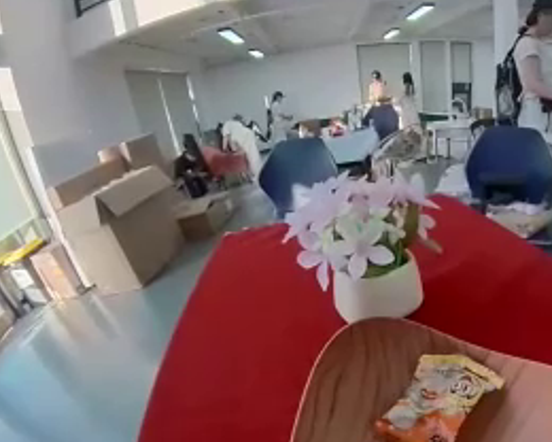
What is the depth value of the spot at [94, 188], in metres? Approx. 3.0 metres
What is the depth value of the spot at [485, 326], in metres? Approx. 0.3 metres
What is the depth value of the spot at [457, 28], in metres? Approx. 4.8 metres
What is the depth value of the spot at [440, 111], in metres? Approx. 5.3 metres
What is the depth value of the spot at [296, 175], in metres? Approx. 1.9 metres
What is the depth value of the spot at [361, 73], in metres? Approx. 5.4 metres
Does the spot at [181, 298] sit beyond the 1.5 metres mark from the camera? Yes
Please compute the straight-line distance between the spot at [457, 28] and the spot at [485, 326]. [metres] Approx. 6.2 metres
